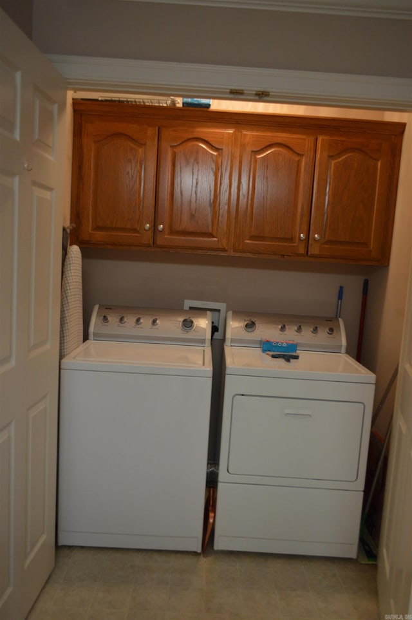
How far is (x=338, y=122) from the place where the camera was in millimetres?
2480

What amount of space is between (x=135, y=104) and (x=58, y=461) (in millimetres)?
1859

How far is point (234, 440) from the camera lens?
2.08 m

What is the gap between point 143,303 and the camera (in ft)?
9.60

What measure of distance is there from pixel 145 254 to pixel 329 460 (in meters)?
1.62

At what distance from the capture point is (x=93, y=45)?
1738 mm

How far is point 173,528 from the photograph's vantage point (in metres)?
2.13

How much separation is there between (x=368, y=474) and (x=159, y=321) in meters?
1.44

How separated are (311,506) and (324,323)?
1008 millimetres

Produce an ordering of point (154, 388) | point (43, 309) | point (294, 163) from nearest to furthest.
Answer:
1. point (43, 309)
2. point (154, 388)
3. point (294, 163)

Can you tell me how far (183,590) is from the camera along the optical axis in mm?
1938

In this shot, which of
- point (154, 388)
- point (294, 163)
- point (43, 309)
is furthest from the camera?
point (294, 163)

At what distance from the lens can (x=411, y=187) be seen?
2344 mm

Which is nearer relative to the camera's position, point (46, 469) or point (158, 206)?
point (46, 469)

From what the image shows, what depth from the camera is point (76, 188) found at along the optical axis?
2.51 metres

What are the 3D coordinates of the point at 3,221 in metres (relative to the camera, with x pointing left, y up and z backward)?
(0.60, 0.26, -1.36)

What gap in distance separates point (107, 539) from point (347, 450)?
1.19 meters

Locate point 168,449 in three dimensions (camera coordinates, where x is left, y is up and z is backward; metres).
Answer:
(0.17, -0.63, -2.07)

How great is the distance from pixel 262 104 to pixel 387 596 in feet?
8.44

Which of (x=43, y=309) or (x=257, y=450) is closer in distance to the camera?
(x=43, y=309)

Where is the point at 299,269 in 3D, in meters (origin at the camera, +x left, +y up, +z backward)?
(-0.60, 0.26, -2.92)

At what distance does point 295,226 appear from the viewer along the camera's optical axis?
255cm

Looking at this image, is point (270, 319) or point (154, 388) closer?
point (154, 388)
